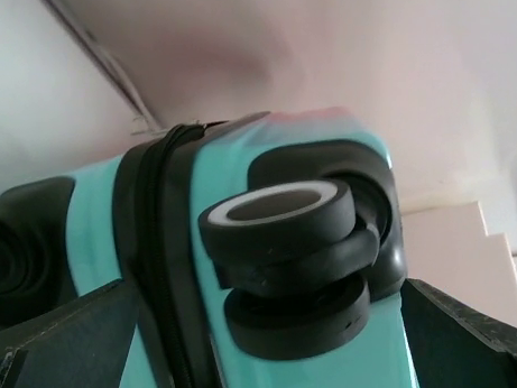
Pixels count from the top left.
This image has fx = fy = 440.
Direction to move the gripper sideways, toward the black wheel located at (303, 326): right.
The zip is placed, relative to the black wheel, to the left in this shot.
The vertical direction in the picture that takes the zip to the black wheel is down.
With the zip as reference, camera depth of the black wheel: closer.
